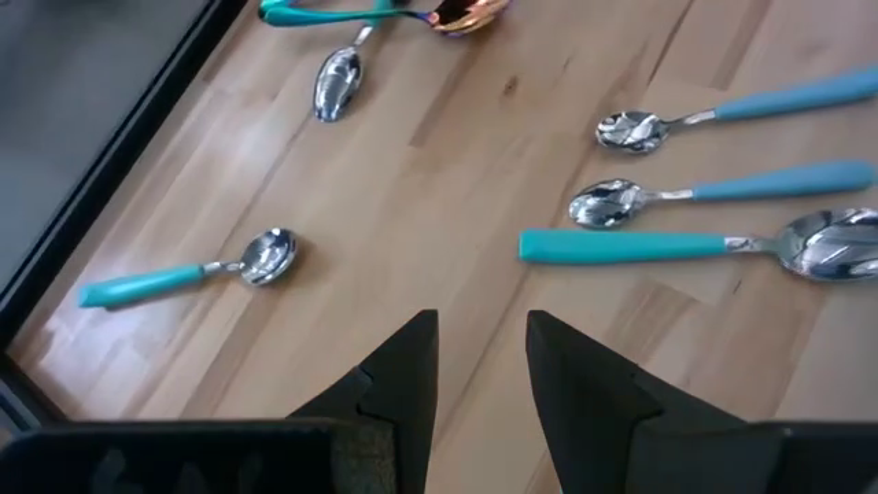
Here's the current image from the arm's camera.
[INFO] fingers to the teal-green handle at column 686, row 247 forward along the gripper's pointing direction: 5.2 inches
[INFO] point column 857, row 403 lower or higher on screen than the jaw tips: lower
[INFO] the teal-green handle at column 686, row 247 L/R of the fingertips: right
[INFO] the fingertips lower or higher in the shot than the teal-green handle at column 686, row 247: lower
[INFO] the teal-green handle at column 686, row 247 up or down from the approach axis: down
